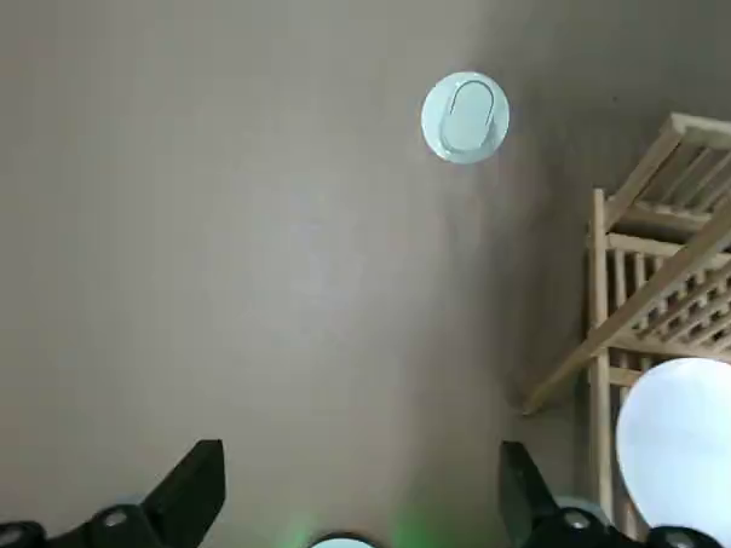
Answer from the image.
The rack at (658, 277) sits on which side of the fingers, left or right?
right
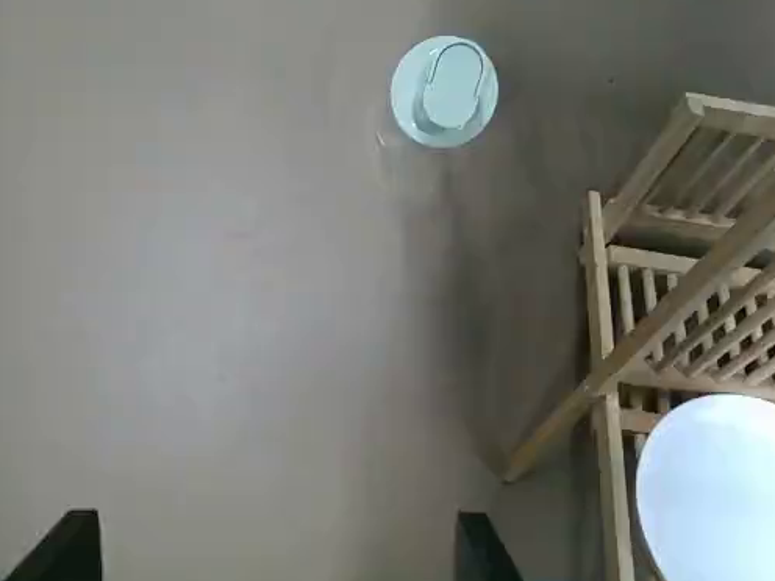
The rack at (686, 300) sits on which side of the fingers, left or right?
right
